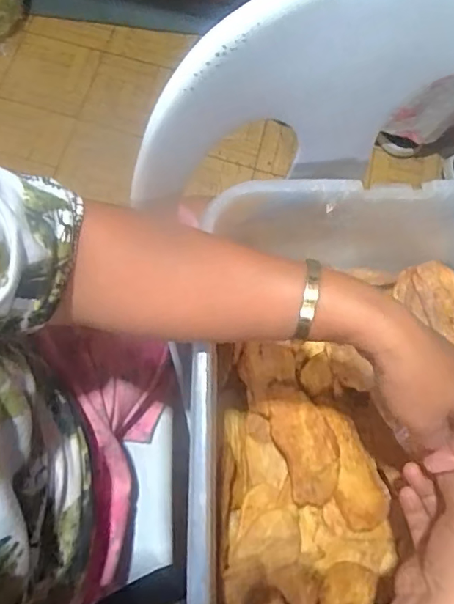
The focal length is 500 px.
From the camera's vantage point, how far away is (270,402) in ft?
1.75

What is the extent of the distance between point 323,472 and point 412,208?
26.0 centimetres

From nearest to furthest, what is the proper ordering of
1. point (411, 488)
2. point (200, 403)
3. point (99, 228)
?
1. point (99, 228)
2. point (200, 403)
3. point (411, 488)

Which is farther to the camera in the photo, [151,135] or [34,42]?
[34,42]

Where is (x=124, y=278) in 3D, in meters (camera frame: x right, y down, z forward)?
(-0.063, -0.016, 0.306)

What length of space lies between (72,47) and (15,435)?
3.709 ft

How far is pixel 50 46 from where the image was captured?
1158 millimetres

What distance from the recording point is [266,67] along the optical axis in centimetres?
32.3

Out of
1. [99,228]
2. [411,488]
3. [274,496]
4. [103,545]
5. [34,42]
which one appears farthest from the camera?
[34,42]

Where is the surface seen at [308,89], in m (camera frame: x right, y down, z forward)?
(0.061, -0.160, 0.357)

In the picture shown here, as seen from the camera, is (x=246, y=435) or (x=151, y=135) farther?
(x=246, y=435)

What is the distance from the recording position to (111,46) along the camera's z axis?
1.16m

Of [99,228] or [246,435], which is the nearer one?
[99,228]

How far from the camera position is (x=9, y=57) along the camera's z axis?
3.700 ft

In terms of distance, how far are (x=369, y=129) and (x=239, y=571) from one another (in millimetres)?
388

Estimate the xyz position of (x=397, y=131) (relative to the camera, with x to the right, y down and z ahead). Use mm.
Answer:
(352, -359, 1021)

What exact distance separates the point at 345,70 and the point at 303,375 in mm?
314

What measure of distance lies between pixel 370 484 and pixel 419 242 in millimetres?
232

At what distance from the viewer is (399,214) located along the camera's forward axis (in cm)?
45.9

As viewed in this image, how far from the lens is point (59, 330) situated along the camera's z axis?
0.47 meters

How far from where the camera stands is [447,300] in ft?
1.77

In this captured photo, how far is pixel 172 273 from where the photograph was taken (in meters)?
0.31

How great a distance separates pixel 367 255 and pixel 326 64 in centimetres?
24.1
